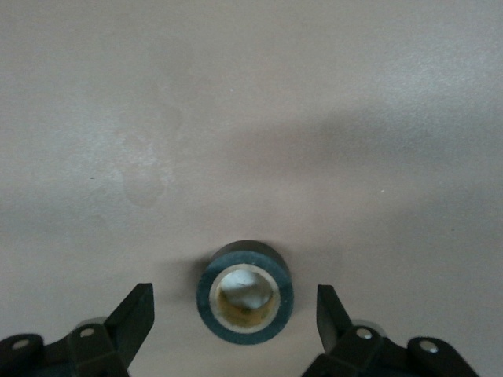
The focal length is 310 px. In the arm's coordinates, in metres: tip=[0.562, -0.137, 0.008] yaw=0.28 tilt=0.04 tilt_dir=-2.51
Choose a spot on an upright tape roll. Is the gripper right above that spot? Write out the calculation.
Upright tape roll: pixel (244, 292)
Spot straight below the gripper: (237, 293)
Offset right in the picture ≈ 0.004 m
Offset up in the picture ≈ 0.001 m
Picture right, in the arm's axes = (cos(yaw), sin(yaw)) = (cos(0.28), sin(0.28)) = (0.961, 0.276)
Picture up, in the arm's axes = (-sin(yaw), cos(yaw)) = (-0.276, 0.961)
Move = offset right × picture right + offset up × picture up = 0.004 × (0.961, 0.276) + 0.001 × (-0.276, 0.961) = (0.004, 0.002) m
Goal = tip + move = (0.562, -0.137) + (0.004, 0.002) = (0.566, -0.135) m
Distance to move = √(0.004² + 0.002²) = 0.004 m
Lined up (within 0.02 m)? 0.004 < 0.02, so yes
